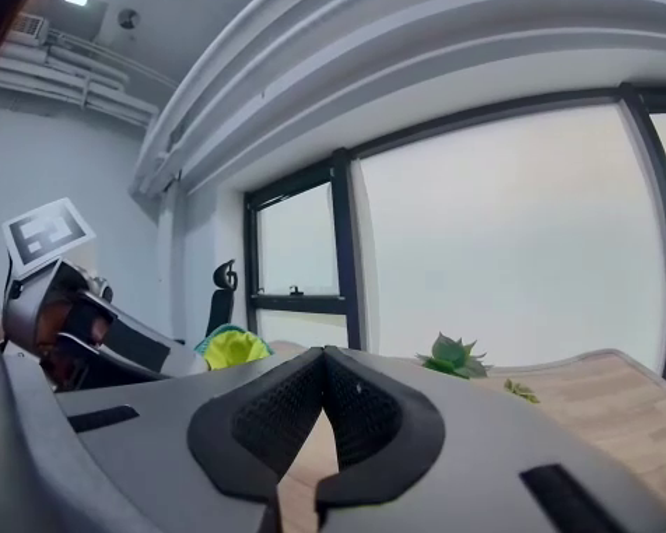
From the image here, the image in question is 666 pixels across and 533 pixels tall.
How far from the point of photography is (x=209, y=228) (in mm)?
1513

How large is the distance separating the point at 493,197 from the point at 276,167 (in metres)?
1.250

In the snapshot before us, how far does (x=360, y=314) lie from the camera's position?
3.593ft

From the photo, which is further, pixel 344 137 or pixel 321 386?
pixel 344 137

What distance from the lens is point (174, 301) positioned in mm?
1687

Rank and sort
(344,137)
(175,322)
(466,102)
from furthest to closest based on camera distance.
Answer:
(175,322)
(344,137)
(466,102)

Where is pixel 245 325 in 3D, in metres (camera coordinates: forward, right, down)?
(1.610, -0.698, 0.484)

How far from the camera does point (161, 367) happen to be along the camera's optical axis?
0.107 m

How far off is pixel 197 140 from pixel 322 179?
0.893 metres

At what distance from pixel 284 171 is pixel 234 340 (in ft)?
4.563

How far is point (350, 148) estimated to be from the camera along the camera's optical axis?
113.2 cm

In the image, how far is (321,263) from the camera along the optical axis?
4.305 ft

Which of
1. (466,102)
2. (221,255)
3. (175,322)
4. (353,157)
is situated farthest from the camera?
(175,322)

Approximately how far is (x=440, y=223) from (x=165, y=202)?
90.36 inches

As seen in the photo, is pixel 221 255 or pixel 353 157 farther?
pixel 221 255

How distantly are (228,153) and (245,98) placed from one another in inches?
24.98

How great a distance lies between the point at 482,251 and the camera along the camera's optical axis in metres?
0.858

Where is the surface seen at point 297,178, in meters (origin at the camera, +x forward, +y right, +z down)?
(1.344, -0.240, -0.598)

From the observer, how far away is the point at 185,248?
182.1 cm

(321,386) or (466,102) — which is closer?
(321,386)

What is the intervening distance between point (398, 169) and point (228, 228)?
1.288m

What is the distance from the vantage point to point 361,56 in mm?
692

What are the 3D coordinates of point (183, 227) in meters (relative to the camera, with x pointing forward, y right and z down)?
(1.824, -1.500, -0.372)
